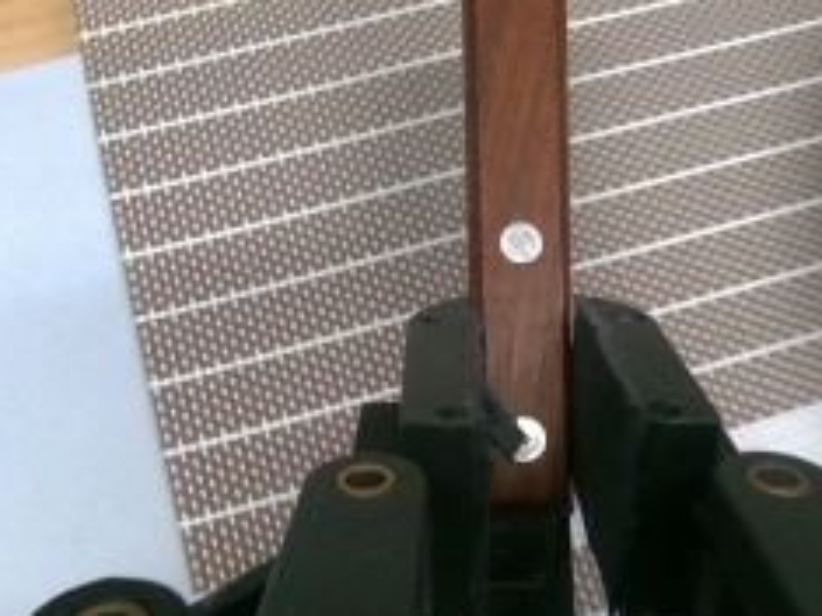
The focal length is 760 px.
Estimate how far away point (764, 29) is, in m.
0.158
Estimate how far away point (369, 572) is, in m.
0.061
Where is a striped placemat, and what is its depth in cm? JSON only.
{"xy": [271, 40], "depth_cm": 15.6}
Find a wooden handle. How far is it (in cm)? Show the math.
Location: (526, 295)
Opposite edges: (470, 224), (568, 223)
Size in the image = √((568 − 470)² + (224 − 223)²) = 98 px
True size ≈ 1.2 cm
Distance from the camera = focal length × true size / size in the image = 760 × 1.2 / 98 = 9.3 cm
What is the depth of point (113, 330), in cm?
14.0
